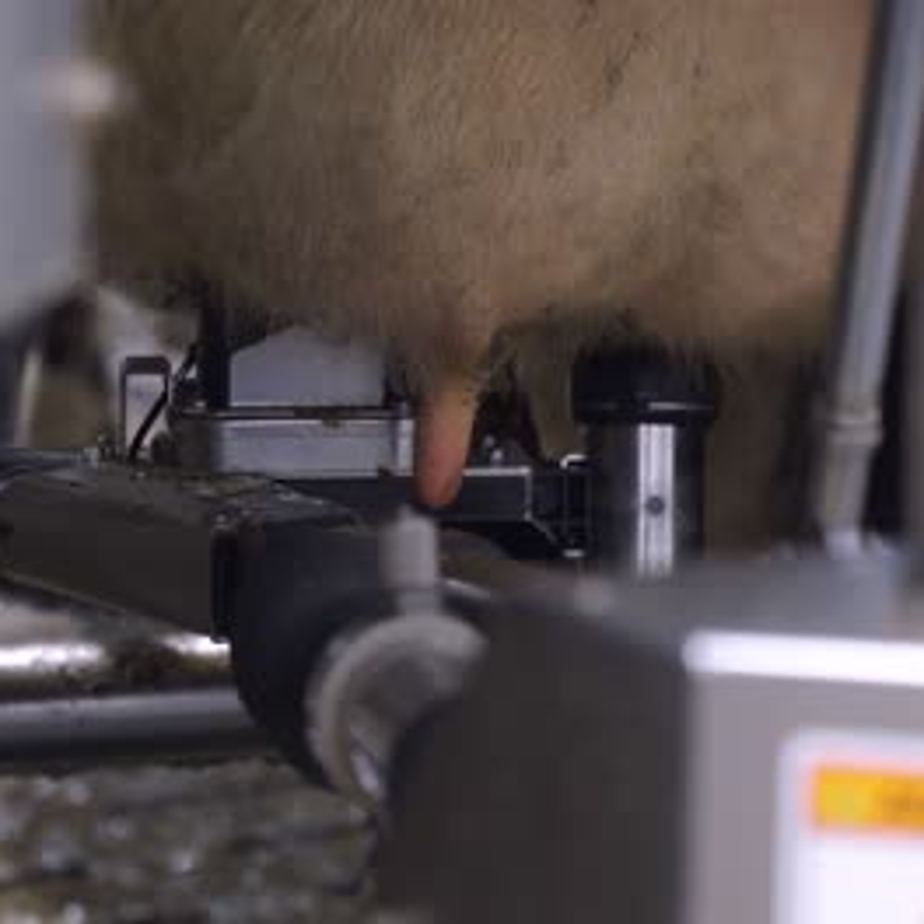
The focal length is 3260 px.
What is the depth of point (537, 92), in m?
1.525
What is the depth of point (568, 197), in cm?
157.2
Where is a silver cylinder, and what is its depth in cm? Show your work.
Position in the image: (645, 495)
Edge pixels: (645, 425), (645, 575)
Apparent size = 575 − 425 = 150 px
Actual size ≈ 8.4 cm
Depth = focal length × actual size ÷ apparent size = 3260 × 8.4 ÷ 150 = 182.6 cm
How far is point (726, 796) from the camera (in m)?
1.032
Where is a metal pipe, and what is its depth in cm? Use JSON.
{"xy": [103, 733], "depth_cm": 212.2}
